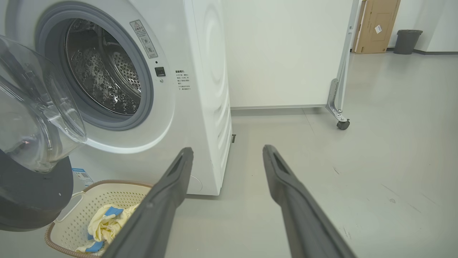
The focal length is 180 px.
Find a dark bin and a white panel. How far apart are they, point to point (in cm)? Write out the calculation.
Dark bin: at (408, 41), depth ≈ 226.0 cm
White panel: at (286, 53), depth ≈ 93.5 cm
Offset in the image plane ≈ 224.7 cm
Depth offset = 226.0 - 93.5 = 132.5 cm
Distance = √(offset in the image plane² + depth offset²) = √(224.7² + 132.5²) = 260.9 cm
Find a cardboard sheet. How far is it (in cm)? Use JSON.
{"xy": [376, 24], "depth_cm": 226.8}
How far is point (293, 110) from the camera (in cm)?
117.2
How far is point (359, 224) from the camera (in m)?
0.520
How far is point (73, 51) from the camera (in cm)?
51.1
